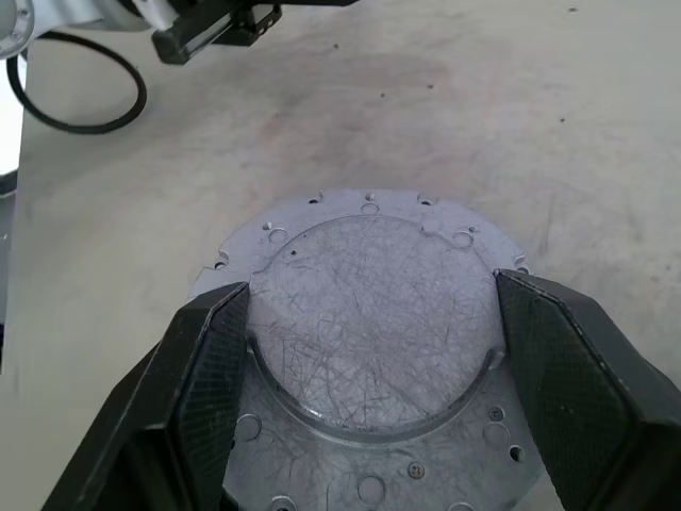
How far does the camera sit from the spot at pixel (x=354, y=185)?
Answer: 20 centimetres
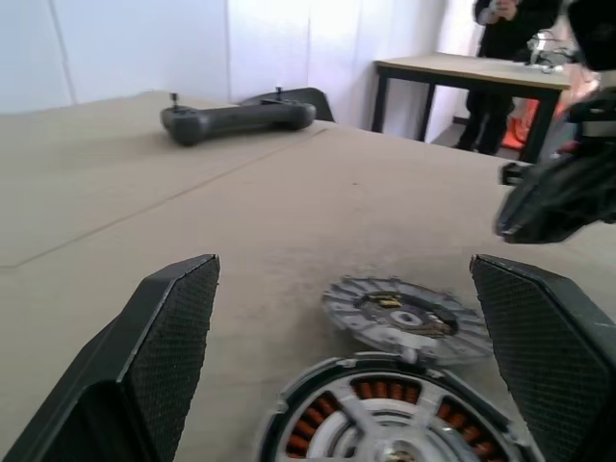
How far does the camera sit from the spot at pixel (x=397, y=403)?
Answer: 14 centimetres
